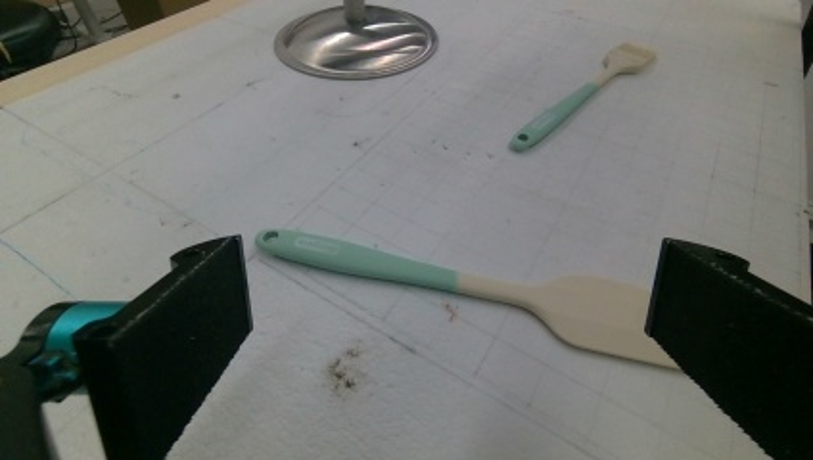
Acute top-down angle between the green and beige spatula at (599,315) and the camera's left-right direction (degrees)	12
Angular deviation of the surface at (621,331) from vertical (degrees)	88
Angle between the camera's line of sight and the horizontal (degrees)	48
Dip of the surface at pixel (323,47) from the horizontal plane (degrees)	3
